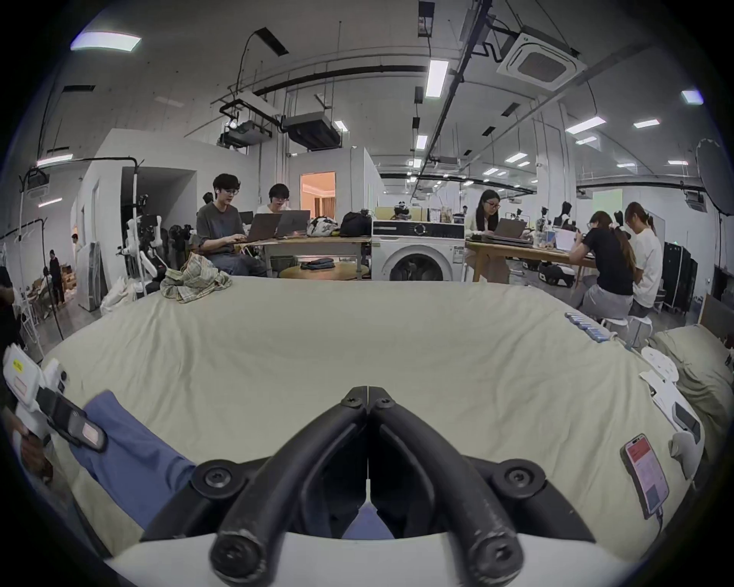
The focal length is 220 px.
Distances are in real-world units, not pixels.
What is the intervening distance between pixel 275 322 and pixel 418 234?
3.250 ft

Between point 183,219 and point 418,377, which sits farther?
point 183,219

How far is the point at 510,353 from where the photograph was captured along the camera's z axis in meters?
0.393

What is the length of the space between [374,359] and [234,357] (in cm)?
28.9

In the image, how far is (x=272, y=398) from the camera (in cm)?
29.4

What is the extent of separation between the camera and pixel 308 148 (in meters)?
5.139

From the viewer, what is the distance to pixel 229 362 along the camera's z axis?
0.365 meters

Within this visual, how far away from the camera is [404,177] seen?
22.838ft

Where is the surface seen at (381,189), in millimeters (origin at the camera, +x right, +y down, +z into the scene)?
(530, -3733, 7196)

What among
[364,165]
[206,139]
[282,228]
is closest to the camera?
[282,228]

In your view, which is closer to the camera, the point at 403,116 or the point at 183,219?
the point at 183,219

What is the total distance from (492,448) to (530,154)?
26.439 ft

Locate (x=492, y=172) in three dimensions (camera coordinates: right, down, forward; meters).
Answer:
(4.561, -4.401, 6.274)

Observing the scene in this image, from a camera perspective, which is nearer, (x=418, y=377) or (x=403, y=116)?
(x=418, y=377)

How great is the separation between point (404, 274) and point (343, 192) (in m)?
5.233

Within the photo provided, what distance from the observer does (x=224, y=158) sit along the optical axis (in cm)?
397.2

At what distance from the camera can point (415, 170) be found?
22.777ft

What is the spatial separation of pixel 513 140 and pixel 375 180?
199.40 inches

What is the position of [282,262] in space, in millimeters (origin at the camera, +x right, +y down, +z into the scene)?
(-771, -285, 1886)

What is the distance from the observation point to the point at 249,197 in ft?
16.515

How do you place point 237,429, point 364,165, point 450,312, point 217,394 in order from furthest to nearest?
point 364,165
point 450,312
point 217,394
point 237,429

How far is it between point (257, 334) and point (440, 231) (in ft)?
3.718

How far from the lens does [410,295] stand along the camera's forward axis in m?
0.785
